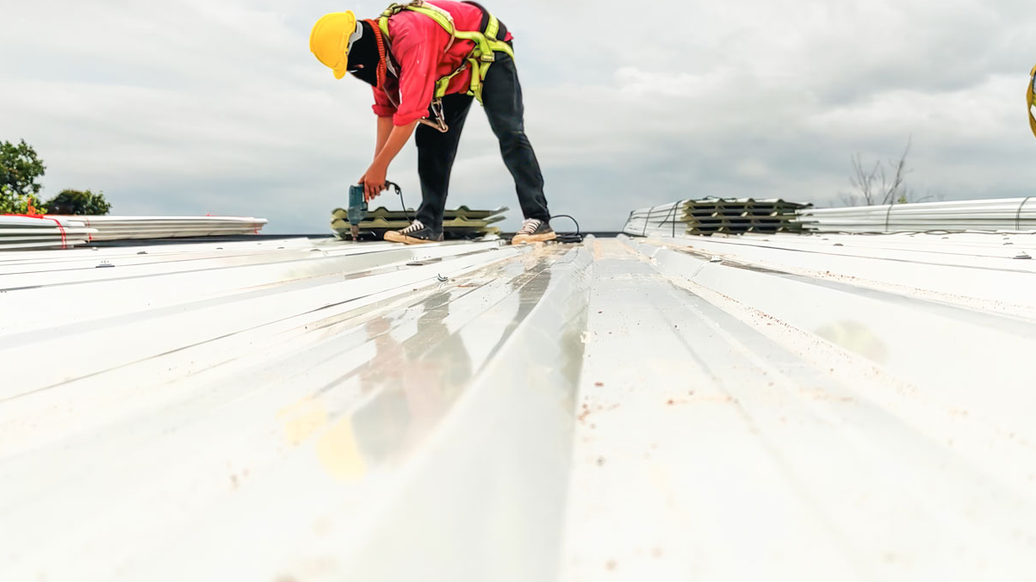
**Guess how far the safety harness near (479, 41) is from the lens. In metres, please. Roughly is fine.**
4.2 meters

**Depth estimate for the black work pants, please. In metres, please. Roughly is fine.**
4.4 meters

